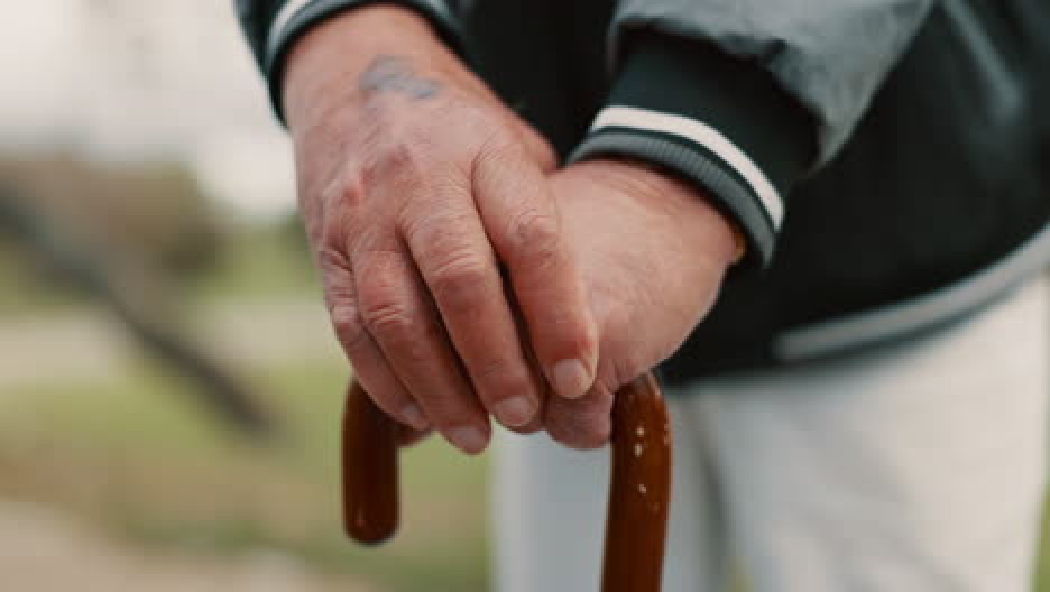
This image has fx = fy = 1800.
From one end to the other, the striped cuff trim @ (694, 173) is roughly 7.9 centimetres.
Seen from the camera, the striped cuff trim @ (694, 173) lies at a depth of 70.6 centimetres.
